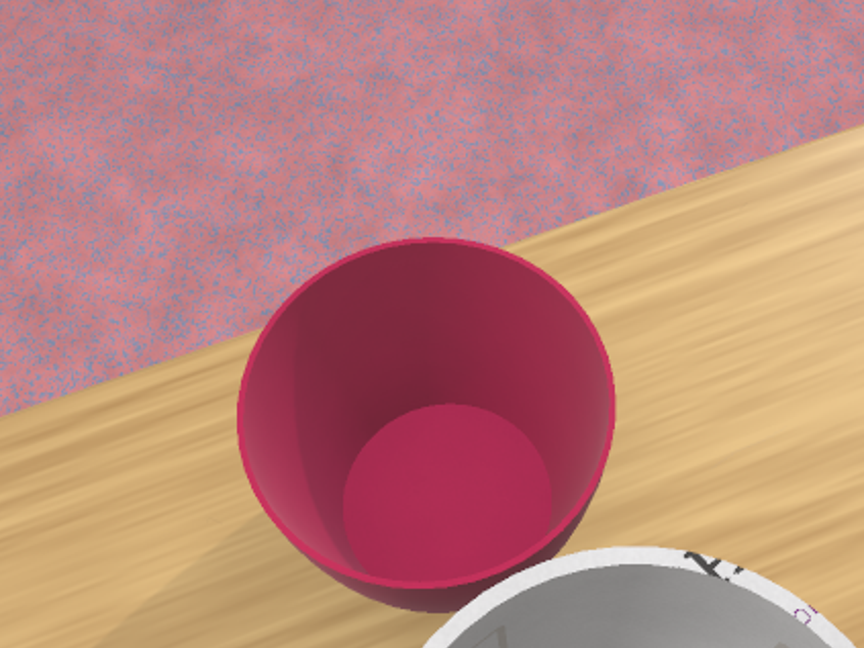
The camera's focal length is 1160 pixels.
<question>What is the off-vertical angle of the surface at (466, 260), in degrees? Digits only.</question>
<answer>2</answer>
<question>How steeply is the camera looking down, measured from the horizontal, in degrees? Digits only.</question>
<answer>63</answer>
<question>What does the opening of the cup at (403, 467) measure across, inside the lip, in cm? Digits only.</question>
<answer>7.0</answer>
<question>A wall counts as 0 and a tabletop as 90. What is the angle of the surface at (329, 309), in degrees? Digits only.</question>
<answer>5</answer>
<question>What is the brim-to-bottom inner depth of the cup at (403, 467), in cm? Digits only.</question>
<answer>6.3</answer>
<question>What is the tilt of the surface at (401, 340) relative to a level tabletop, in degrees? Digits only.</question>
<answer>80</answer>
